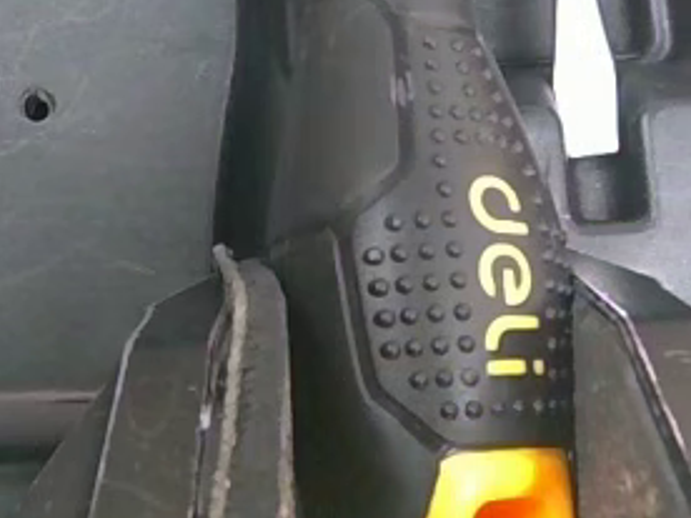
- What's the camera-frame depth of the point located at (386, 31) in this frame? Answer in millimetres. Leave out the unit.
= 82
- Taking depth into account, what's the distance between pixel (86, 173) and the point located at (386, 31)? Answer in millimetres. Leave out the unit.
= 41
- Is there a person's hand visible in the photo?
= No, there is not.
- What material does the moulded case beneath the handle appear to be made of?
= Plastic.
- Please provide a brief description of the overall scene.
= A dark handle with raised dots and the word "deli" lies in a moulded case, with an orange-yellow part visible at the bottom of the view. Dark gripper fingers are positioned on either side of the handle. A pale, flat blade-like piece rests in a recess at the upper right.
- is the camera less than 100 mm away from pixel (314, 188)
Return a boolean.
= true
